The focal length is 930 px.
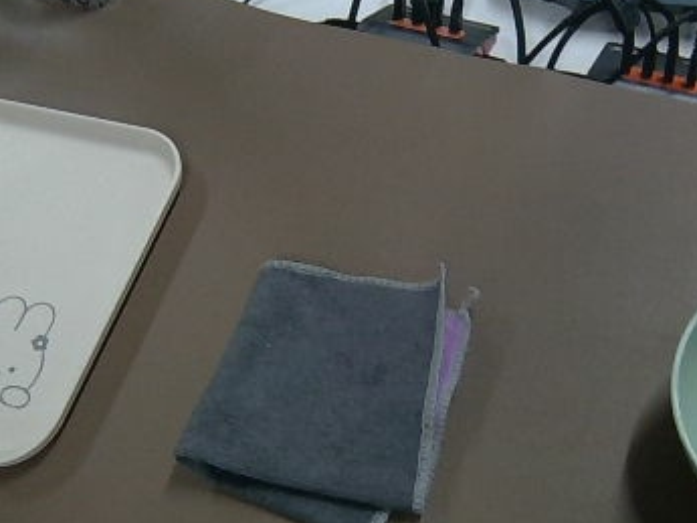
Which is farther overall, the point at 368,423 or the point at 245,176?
the point at 245,176

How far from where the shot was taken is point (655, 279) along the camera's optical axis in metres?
0.48

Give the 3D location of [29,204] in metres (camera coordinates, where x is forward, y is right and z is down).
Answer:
(0.586, -0.195, -0.034)

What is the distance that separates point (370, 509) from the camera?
44.4 centimetres

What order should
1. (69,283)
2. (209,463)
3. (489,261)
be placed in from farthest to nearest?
(69,283) > (489,261) > (209,463)

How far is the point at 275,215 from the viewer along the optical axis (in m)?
0.55

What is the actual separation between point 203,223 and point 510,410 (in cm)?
21.5

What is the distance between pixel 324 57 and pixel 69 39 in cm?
18.0

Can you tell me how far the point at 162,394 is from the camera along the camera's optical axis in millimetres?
504

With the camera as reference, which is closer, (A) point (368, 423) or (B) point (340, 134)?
(A) point (368, 423)

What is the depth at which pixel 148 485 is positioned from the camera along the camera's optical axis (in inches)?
18.83

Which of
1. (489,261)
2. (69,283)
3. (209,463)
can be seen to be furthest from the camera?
(69,283)

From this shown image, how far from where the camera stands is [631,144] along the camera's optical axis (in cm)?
53.1

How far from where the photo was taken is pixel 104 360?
0.52m

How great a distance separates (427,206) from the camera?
535 millimetres

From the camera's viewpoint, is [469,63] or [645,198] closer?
[645,198]

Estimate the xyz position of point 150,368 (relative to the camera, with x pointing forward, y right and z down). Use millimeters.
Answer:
(513, -108, 59)

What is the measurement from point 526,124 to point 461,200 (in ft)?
0.21

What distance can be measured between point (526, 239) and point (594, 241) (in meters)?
0.04

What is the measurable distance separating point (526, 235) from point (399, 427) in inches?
5.22

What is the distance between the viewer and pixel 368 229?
0.53 m

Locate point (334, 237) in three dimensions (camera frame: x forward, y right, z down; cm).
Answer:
(53.5, -0.8, -1.4)

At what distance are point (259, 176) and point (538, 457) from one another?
23.8 centimetres
